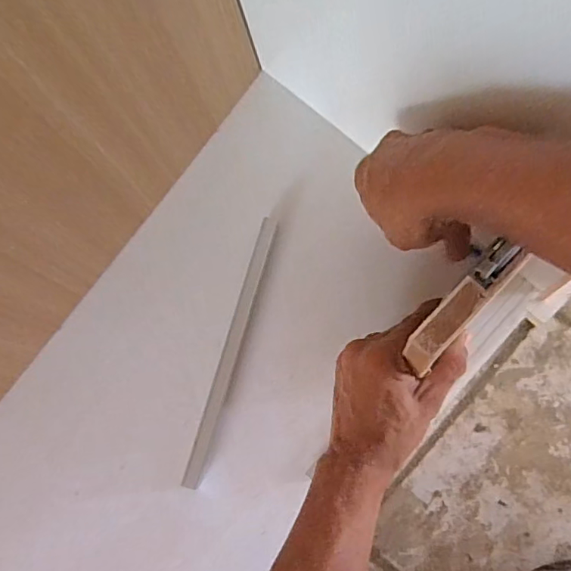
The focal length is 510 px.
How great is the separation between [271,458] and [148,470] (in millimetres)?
114

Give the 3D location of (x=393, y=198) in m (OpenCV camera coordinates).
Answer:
(0.067, -0.049, 0.329)

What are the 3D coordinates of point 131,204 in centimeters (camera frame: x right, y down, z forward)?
(-13.5, -6.5, 48.1)

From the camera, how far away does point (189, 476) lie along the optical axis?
426 mm

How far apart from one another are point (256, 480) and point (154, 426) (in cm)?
10.6

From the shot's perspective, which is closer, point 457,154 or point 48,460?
point 457,154

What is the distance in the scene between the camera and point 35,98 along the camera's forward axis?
35.7 cm

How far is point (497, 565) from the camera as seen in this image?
0.44 metres

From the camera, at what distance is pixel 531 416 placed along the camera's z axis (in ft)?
1.56

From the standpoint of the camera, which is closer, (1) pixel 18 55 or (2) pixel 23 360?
(1) pixel 18 55

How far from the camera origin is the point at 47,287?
452mm

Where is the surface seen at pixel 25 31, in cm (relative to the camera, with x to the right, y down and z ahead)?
(-14.7, -13.8, 33.4)

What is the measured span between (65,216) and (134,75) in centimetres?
11.6

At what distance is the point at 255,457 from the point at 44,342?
22.5 cm

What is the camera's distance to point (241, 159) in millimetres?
501

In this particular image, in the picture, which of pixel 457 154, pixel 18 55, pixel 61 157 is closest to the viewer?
pixel 457 154

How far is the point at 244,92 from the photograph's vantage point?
519 mm

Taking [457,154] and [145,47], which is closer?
[457,154]

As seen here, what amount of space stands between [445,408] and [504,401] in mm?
58

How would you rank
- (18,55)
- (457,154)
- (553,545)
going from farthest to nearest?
(553,545) → (18,55) → (457,154)

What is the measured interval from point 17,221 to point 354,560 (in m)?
0.33

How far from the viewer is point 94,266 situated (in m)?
0.48

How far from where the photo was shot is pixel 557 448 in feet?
1.52
